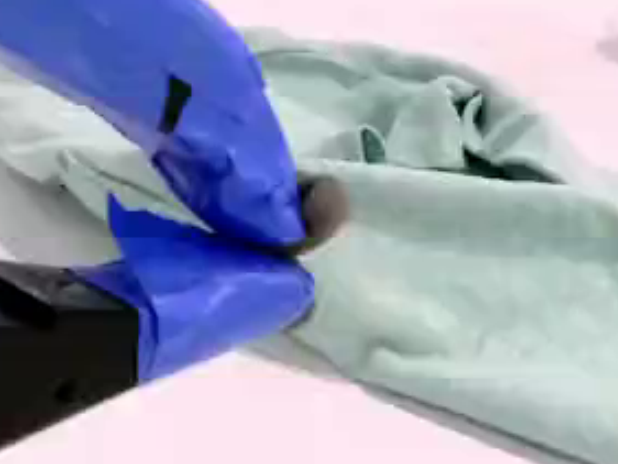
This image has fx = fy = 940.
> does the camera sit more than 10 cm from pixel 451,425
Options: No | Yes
Yes
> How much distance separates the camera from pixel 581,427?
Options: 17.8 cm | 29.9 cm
17.8 cm
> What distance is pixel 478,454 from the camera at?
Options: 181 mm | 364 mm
181 mm
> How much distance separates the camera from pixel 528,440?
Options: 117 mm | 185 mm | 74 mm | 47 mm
185 mm
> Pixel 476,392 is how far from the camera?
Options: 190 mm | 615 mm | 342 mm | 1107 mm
190 mm
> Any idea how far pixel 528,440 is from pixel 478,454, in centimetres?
1.2 cm.
